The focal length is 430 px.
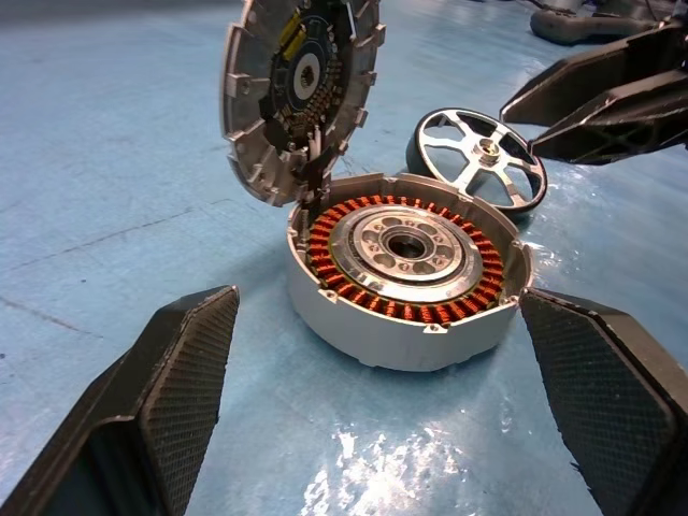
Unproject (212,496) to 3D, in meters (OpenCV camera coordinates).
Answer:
(-0.036, 0.064, 0.115)

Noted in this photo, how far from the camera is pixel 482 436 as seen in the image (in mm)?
138

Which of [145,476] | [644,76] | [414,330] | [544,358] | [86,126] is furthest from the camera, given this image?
[86,126]

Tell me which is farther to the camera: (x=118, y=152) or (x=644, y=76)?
(x=118, y=152)

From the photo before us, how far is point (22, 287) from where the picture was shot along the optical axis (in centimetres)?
16.1

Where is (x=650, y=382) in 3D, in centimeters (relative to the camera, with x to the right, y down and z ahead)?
(4.5, 1.8, 6.1)

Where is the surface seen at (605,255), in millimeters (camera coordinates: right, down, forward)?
(143, -4, 227)

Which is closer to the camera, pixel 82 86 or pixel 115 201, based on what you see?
pixel 115 201

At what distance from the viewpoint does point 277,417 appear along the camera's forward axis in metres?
0.134

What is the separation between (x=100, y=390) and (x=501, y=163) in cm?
23.3

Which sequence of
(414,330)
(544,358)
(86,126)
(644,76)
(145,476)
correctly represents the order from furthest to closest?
(86,126)
(644,76)
(414,330)
(544,358)
(145,476)

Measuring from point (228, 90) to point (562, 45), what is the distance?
29.11 inches

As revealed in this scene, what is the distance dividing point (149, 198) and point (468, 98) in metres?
0.318

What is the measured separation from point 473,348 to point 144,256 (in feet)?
0.455

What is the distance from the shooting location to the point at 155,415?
0.062 metres

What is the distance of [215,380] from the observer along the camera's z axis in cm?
9.0

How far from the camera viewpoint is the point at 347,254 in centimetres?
15.8

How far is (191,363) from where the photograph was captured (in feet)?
0.248

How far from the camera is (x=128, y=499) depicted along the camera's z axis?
61mm

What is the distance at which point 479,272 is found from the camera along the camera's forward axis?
158 millimetres

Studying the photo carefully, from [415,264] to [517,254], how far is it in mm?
43

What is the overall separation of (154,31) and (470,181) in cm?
40.4

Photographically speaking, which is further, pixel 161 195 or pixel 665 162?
pixel 665 162
